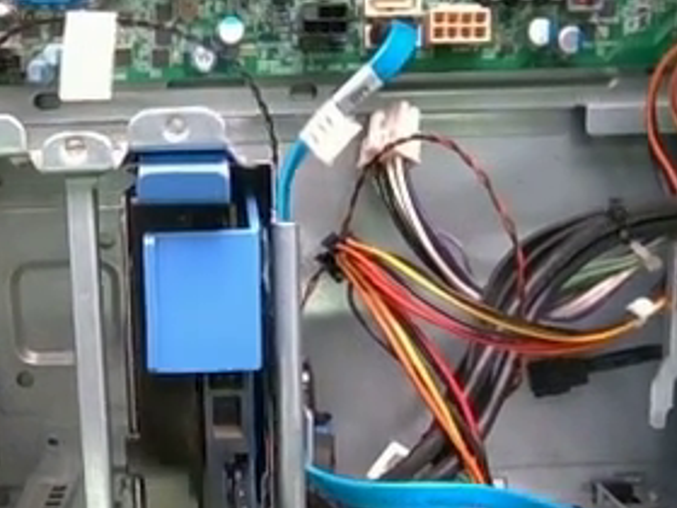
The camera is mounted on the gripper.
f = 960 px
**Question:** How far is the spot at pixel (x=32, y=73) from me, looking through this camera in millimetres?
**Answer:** 292 millimeters or so.

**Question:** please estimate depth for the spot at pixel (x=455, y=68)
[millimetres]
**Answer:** I'd say 316 millimeters.

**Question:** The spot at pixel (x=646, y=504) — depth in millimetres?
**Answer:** The camera is 351 millimeters from the spot at pixel (x=646, y=504).

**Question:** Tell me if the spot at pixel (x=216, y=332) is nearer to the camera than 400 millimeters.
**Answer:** Yes

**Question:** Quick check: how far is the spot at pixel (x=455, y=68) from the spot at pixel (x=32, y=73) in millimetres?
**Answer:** About 134 millimeters, straight-line.

